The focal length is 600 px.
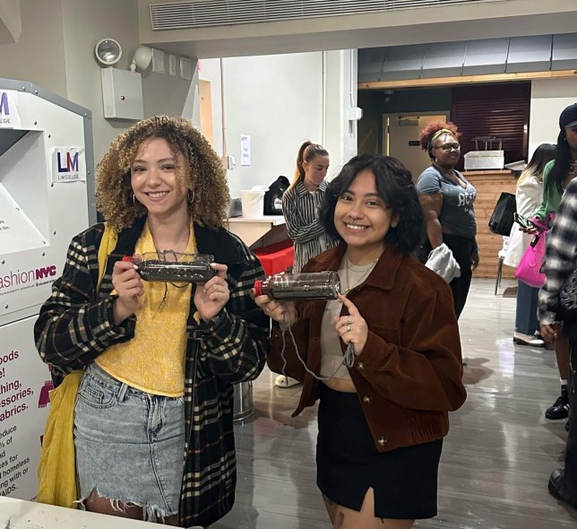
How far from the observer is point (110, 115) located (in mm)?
3268

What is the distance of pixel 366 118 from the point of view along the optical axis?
34.9ft

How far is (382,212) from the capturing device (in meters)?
1.41

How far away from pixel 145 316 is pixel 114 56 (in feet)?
7.36

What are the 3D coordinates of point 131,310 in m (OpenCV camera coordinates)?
(-0.34, 0.10, 1.30)

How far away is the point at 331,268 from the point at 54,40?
2185 mm

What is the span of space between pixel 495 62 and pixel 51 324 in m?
7.71

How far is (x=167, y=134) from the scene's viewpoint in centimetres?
141

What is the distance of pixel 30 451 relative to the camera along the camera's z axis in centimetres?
219

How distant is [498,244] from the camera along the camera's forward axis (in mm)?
7527

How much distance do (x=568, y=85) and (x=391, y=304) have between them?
23.7 feet

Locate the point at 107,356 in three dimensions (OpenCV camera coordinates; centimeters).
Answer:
(-42, 21, 138)

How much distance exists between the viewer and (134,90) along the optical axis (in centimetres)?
338

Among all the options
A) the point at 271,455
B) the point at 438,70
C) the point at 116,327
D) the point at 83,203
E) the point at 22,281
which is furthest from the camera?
the point at 438,70

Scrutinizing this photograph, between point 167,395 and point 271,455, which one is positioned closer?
point 167,395

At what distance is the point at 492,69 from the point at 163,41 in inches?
220

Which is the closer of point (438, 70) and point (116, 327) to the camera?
point (116, 327)

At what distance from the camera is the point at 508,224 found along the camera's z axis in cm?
499

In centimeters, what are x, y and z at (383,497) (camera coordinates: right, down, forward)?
(22, 55, 141)

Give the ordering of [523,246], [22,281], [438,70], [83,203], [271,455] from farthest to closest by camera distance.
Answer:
[438,70] > [523,246] > [271,455] > [83,203] > [22,281]

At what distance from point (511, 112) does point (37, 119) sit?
309 inches

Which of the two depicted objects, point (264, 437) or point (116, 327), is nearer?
point (116, 327)

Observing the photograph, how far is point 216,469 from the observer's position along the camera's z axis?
1430mm
